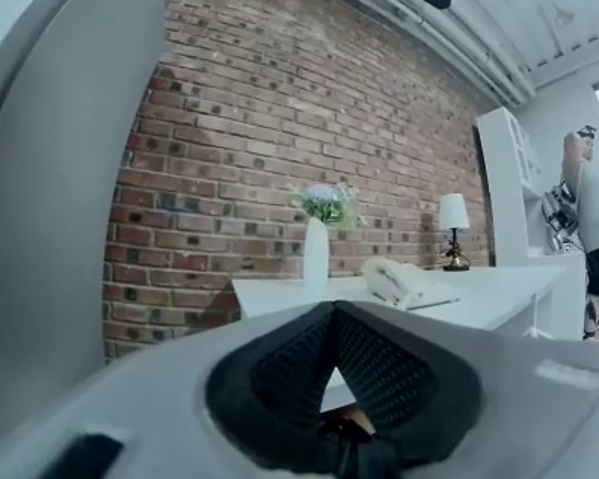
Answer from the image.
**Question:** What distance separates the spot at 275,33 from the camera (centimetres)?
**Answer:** 79.6

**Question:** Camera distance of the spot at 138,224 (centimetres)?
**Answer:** 64.0

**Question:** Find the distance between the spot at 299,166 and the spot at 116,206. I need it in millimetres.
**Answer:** 640

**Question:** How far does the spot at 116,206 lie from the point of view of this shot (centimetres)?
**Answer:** 61.3

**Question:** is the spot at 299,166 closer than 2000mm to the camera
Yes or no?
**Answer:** yes

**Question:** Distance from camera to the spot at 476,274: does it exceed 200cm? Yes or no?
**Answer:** no

